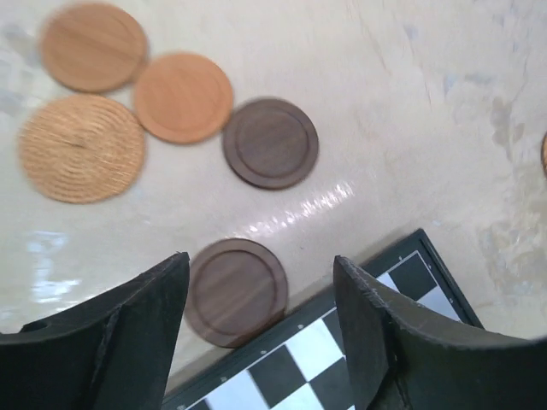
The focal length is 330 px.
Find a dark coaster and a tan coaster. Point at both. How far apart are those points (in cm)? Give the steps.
Dark coaster: pixel (270, 143), depth ≈ 31.0 cm
Tan coaster: pixel (92, 45), depth ≈ 29.9 cm
Offset in the image plane ≈ 18.3 cm
Depth offset = 31.0 − 29.9 = 1.1 cm
Distance = √(offset in the image plane² + depth offset²) = √(18.3² + 1.1²) = 18.3 cm
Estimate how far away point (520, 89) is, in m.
0.38
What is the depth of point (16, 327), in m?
0.25
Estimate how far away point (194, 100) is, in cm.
30.5
